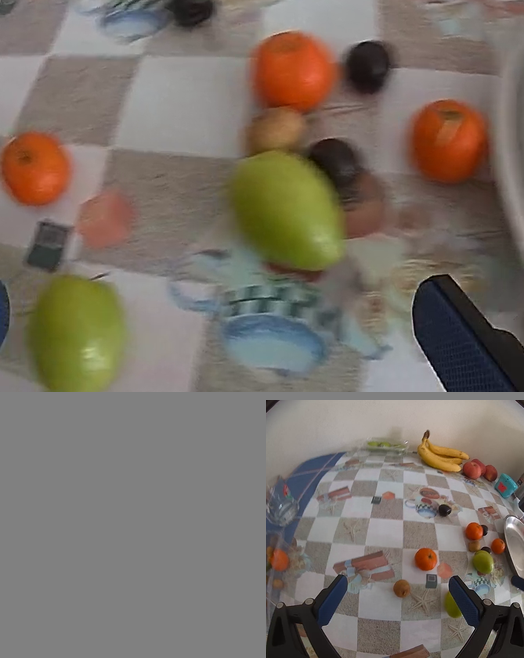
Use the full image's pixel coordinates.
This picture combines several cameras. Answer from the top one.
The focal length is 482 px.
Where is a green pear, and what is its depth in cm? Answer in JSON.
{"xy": [78, 336], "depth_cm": 16.0}
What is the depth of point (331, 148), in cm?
19.4
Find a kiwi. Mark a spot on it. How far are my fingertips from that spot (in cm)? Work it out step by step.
Where the fingertips would meet: pixel (211, 274), depth ~ 12.9 cm
Kiwi: pixel (275, 130), depth ~ 20.5 cm
Ahead = object depth - fingertip depth = 20.5 - 12.9 = 7.6 cm
Right of the fingertips ~ 2.8 cm
Down from the fingertips ~ -4.1 cm
Straight-line distance = sqrt(ahead**2 + right**2 + down**2) = sqrt(7.6**2 + 2.8**2 + (-4.1)**2) = 9.1 cm
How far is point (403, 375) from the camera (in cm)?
16.0
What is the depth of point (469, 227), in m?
0.184
